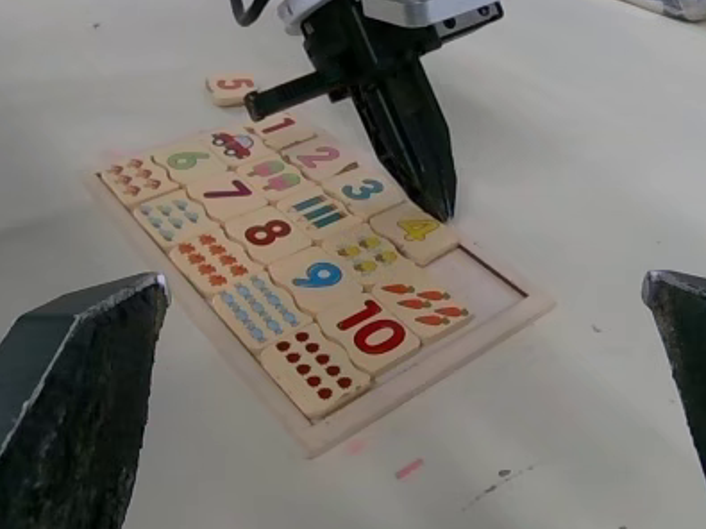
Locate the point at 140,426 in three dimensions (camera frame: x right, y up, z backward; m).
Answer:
(-0.028, -0.021, -0.090)

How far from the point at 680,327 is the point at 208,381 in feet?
0.62

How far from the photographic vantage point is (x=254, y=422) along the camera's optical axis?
0.24 meters

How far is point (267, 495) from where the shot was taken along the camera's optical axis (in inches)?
8.63

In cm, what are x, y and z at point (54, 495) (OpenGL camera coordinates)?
(-2.8, -2.2, -6.6)

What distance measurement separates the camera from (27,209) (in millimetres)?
322

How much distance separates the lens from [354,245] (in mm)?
311

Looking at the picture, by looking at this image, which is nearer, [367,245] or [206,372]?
[206,372]

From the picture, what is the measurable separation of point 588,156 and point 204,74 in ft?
0.78

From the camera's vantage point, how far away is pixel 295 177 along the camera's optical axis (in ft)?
1.14

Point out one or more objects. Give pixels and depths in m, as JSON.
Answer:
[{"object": "puzzle board", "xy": [504, 308], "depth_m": 0.289}]

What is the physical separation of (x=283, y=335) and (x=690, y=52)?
1.345ft

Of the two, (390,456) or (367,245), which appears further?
(367,245)

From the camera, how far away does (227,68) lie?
0.45 meters

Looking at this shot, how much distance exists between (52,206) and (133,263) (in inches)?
2.45

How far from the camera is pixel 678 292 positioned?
0.09 m

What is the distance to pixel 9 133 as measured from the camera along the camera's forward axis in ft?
1.23
